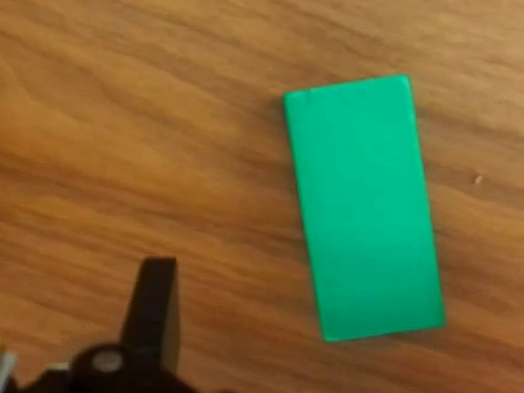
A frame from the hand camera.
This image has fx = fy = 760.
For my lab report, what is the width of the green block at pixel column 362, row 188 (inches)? 1.1 in
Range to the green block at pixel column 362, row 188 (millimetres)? 169 mm
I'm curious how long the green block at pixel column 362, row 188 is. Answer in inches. 2.3 in
